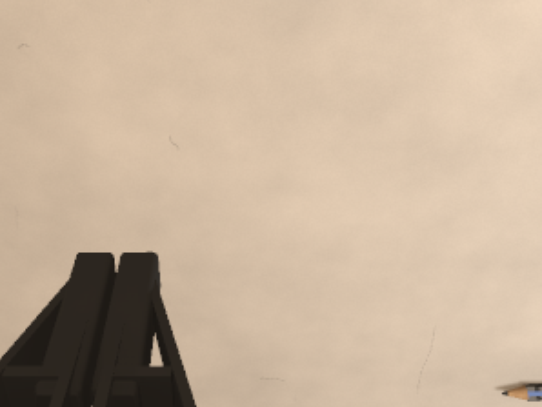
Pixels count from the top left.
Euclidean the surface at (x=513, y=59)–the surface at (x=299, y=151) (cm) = 9.0
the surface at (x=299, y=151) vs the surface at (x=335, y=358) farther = surface at (x=335, y=358)
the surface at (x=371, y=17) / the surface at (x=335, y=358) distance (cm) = 18.7
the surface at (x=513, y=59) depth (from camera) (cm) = 24.5
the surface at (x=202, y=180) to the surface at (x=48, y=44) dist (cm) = 8.7
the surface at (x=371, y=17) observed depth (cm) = 23.3
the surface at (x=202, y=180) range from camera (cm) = 27.6
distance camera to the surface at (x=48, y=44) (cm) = 23.5
